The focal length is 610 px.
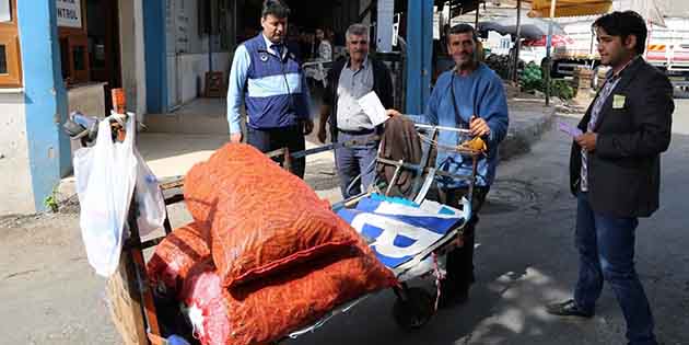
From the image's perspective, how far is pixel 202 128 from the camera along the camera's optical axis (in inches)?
336

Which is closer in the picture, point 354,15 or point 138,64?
point 138,64

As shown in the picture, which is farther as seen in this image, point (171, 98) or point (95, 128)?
point (171, 98)

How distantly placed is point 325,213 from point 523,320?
1.93m

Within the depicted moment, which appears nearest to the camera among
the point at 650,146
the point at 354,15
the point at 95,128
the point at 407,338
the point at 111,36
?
the point at 95,128

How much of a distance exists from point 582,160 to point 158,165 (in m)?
4.65

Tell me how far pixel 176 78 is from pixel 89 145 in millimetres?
7780

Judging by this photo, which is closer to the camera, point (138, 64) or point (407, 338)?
point (407, 338)

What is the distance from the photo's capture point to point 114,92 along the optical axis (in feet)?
7.07

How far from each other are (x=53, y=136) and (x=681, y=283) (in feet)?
17.5

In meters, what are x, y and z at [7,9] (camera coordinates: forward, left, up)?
(5.36, 2.97, 1.44)

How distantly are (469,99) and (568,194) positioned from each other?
144 inches

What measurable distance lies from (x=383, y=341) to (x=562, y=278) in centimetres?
165

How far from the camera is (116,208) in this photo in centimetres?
206

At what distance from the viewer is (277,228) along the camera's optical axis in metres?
2.22

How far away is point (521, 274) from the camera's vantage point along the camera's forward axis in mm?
4488

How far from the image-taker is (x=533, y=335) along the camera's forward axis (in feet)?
11.7

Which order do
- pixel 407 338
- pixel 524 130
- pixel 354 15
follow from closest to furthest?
pixel 407 338 < pixel 524 130 < pixel 354 15

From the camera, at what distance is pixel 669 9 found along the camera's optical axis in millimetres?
24078

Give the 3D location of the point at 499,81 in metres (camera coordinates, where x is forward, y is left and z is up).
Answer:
(3.63, -0.93, 0.54)

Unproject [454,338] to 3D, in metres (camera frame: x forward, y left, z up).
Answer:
(3.51, -0.63, -0.96)

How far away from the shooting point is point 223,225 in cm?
228

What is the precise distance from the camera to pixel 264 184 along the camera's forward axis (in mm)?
2441
